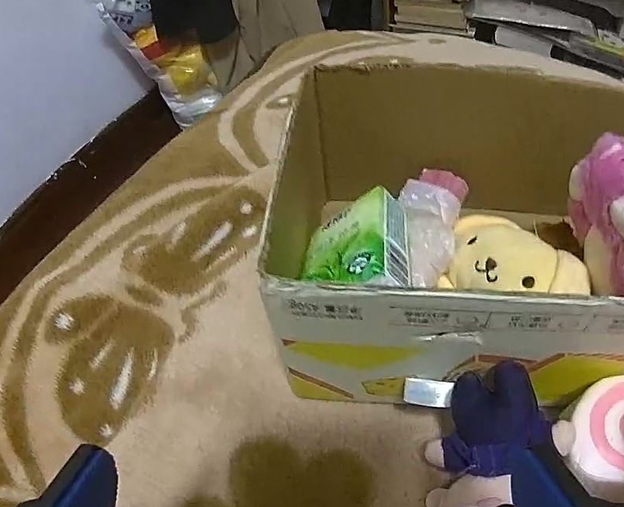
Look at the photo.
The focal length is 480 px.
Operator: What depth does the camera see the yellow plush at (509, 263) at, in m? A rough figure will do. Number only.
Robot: 0.23
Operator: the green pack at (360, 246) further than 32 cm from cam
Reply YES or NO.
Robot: NO.
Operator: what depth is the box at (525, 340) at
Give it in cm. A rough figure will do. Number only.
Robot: 17
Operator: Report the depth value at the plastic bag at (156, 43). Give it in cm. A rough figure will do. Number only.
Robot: 103
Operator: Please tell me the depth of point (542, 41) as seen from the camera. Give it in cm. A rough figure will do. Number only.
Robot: 101
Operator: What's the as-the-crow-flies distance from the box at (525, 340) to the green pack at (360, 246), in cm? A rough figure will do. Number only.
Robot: 8
